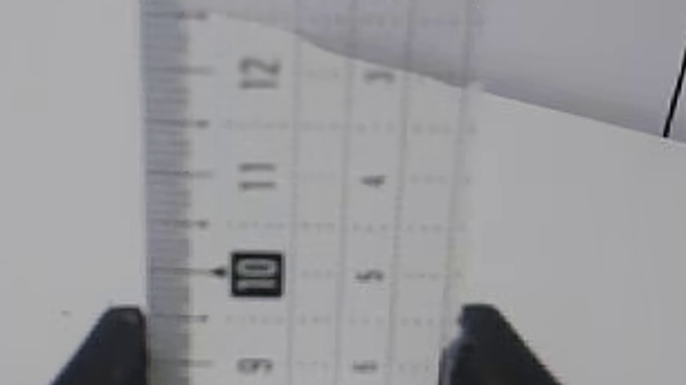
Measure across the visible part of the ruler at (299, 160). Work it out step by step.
Actual span ≈ 3.0 cm
Edge pixels: (147, 160), (462, 160)
Span in pixels = 462 − 147 = 315 px
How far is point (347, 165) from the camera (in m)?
0.104
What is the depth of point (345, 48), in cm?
10.0
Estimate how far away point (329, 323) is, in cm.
10.9
